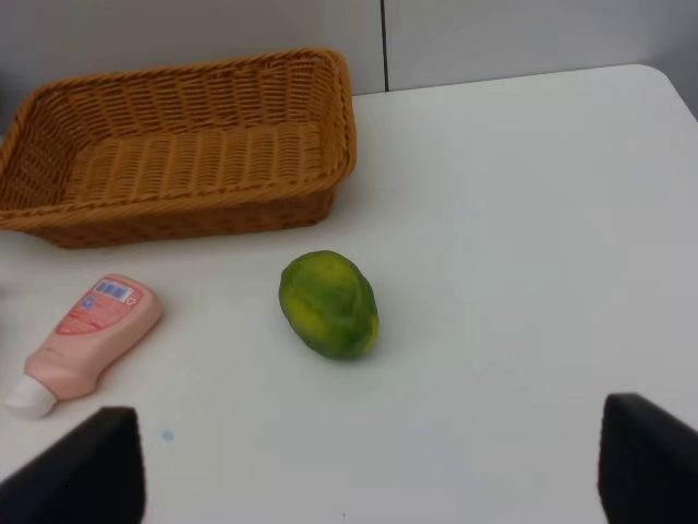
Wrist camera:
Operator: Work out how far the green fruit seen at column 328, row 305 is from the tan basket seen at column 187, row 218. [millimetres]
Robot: Somewhere around 163 millimetres.
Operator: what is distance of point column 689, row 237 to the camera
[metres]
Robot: Depth: 0.487 metres.
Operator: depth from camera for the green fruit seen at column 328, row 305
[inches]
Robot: Depth: 16.7 inches.
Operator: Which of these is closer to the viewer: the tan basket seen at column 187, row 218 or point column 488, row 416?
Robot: Point column 488, row 416, it seems.
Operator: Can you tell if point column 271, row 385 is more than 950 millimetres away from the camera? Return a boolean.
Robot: false
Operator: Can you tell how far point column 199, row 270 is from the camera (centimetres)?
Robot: 52.6 centimetres, roughly.
